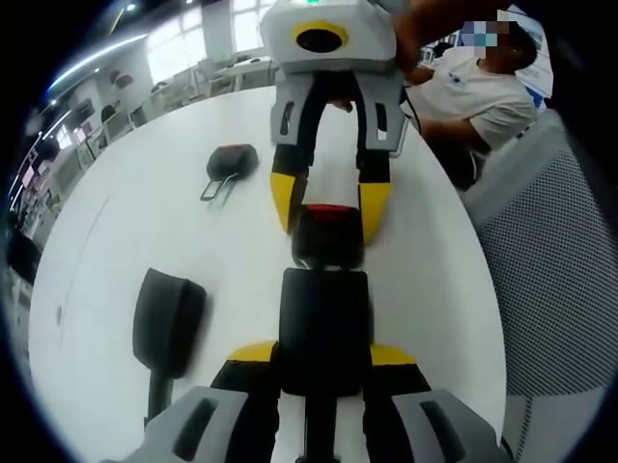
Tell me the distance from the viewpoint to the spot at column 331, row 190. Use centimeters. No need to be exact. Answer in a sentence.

The spot at column 331, row 190 appears at a camera distance of 20 cm.

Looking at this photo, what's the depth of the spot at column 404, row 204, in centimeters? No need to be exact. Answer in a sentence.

From where the picture was taken, the spot at column 404, row 204 is about 19 cm away.

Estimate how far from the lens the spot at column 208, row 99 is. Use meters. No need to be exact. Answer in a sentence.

The distance from the camera to the spot at column 208, row 99 is 0.44 m.

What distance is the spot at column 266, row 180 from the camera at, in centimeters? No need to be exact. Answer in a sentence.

The camera sees the spot at column 266, row 180 at a depth of 21 cm.

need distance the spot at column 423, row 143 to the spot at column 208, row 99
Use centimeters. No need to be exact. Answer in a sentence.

The real-world distance between the spot at column 423, row 143 and the spot at column 208, row 99 is approximately 61 cm.

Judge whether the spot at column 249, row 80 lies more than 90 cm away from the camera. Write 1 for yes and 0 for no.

1

